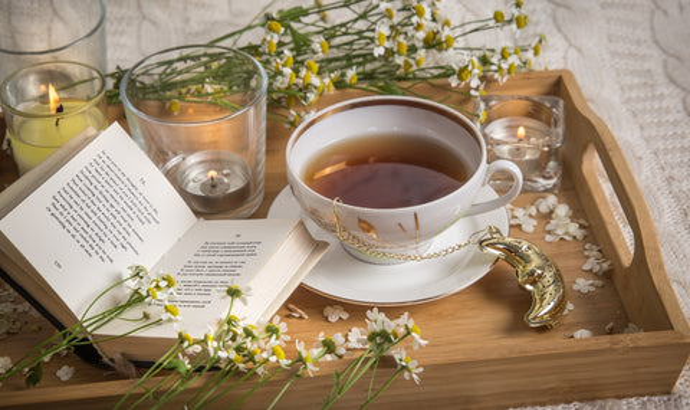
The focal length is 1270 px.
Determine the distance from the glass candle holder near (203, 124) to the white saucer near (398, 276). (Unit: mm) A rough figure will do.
~134 millimetres
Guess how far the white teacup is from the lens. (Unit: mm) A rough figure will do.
~646 millimetres
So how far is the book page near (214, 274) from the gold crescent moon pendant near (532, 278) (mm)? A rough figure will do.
~166 millimetres
